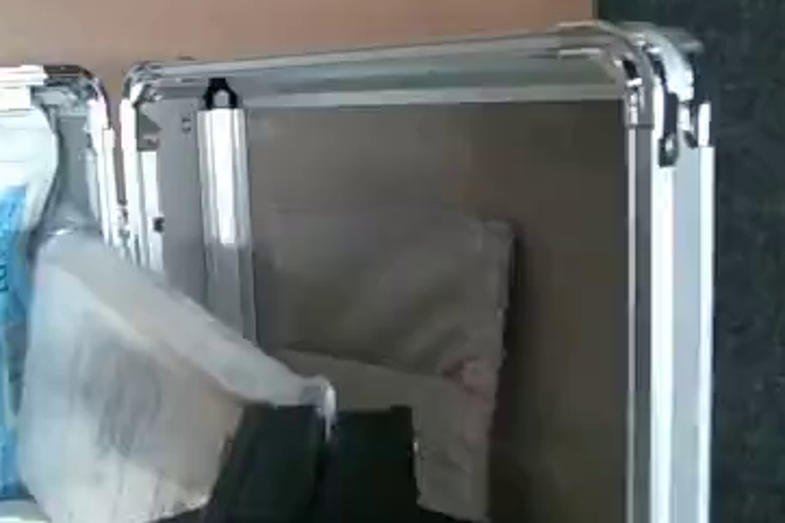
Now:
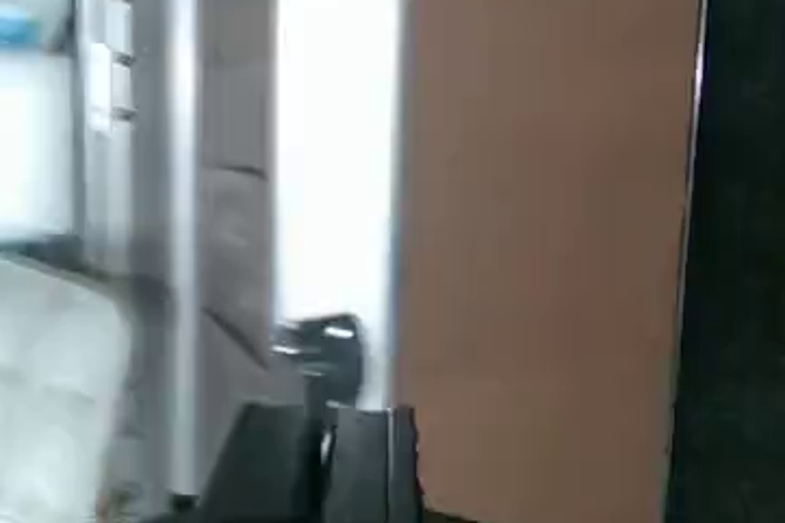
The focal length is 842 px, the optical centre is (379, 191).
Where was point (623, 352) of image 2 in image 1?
hidden
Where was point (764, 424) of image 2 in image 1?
hidden
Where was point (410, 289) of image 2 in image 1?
hidden
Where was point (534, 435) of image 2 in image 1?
hidden
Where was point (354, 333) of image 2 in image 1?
out of view
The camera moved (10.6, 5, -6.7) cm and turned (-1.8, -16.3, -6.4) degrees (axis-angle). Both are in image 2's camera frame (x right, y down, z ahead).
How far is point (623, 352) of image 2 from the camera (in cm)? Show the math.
Same point in image 1: hidden, so can't triangulate
Depth ≈ 65.5 cm
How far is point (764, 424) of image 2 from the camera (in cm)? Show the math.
Same point in image 1: hidden, so can't triangulate
Depth ≈ 66.2 cm
